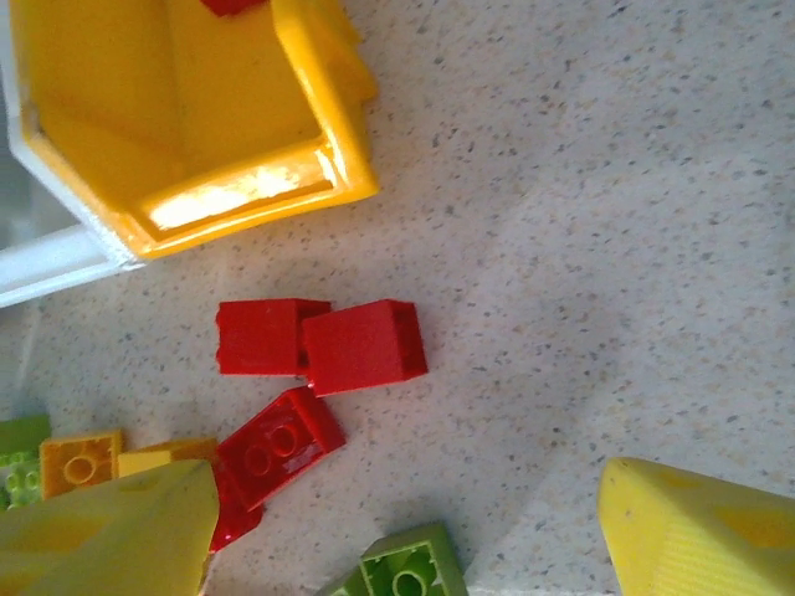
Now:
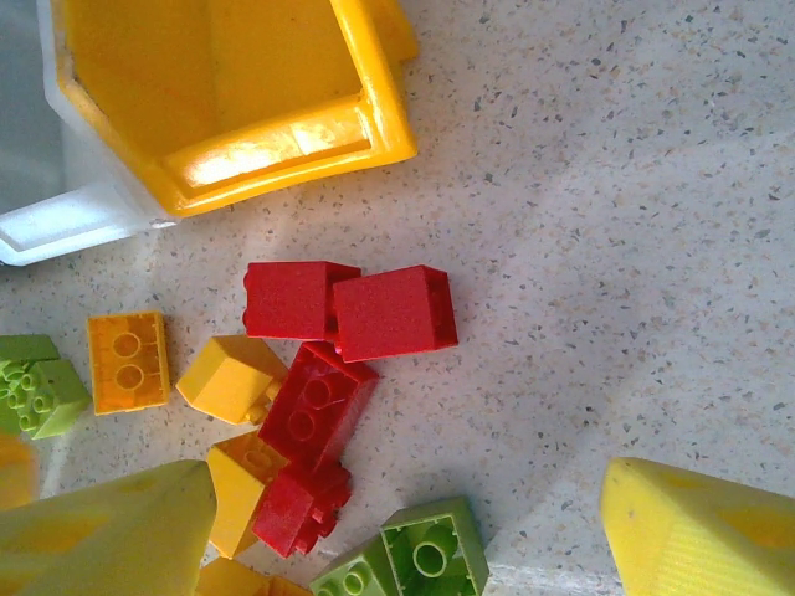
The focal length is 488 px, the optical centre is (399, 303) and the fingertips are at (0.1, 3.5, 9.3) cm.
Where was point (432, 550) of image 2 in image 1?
[411, 579]
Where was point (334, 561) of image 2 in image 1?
[317, 594]
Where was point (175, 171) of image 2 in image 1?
[144, 215]
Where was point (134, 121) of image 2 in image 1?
[102, 168]
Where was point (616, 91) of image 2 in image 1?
[565, 125]
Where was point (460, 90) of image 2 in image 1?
[418, 127]
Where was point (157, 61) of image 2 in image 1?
[123, 108]
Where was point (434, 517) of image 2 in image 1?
[412, 545]
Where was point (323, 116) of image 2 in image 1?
[286, 159]
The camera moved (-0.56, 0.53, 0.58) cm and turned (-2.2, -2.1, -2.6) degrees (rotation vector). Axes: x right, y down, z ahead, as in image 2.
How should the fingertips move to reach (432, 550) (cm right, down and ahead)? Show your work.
Same point in image 1: (411, 579)
Lens distortion: small
Corrected for the turn = (411, 579) rotated by (2.2, 2.1, 2.6) degrees = (417, 556)
Shift in x = 417 - 432 = -15 px
Pixels from centre = 417 - 399 = 18 px
Depth = (focal length * move right - pixels from centre * move ahead) / shift = (488 * (-0.56) - 18 * 0.58) / (-15) = (-273.28 - 10.44) / (-15) = -283.72 / (-15) = 18.9 cm
Right of the camera = (x - centre x) * depth / focal length = (432 - 399) * 18.9 / 488 = 1.3 cm
Down from the camera = (y - centre y) * depth / focal length = (550 - 303) * 18.9 / 488 = 9.6 cm
From the fingertips = (right, down, depth) - fingertips = (1.3, 9.6, 18.9) - (0.1, 3.5, 9.3) = (1.2, 6.1, 9.6) cm
Would the fingertips close on that exact spot? no
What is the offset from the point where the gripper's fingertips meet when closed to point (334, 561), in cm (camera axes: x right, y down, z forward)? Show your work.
Same point in image 1: (317, 594)
Lens distortion: small
Corrected for the turn = (317, 594) rotated by (2.2, 2.1, 2.6) degrees = (325, 564)
Shift in x = 325 - 334 = -9 px, too small to triangulate
Depth by eye ≈ 21.5 cm
Right of the camera = (x - centre x) * depth / focal length = (334 - 399) * 21.5 / 488 = -2.9 cm
Down from the camera = (y - centre y) * depth / focal length = (561 - 303) * 21.5 / 488 = 11.4 cm
From the fingertips = (right, down, depth) - fingertips = (-2.9, 11.4, 21.5) - (0.1, 3.5, 9.3) = (-3.0, 7.9, 12.2) cm
Would the fingertips close on that exact spot? no
